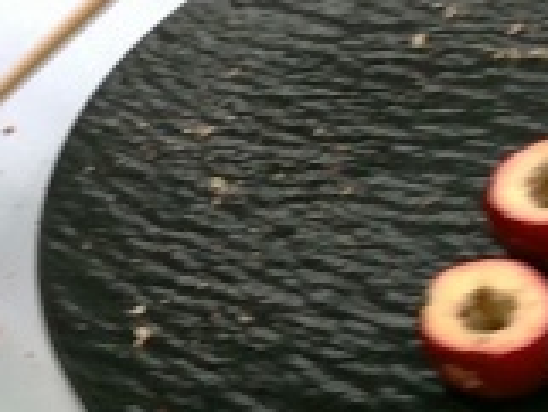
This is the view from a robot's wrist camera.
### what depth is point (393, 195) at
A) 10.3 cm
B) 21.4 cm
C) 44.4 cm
B)

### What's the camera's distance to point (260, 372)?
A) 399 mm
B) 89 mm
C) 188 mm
C)

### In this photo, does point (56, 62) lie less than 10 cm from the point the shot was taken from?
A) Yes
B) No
B)

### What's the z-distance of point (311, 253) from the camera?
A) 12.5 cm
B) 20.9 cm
B)

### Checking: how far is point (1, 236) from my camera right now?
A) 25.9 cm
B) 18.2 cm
A)

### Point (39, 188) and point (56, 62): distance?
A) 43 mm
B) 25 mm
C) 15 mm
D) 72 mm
D)

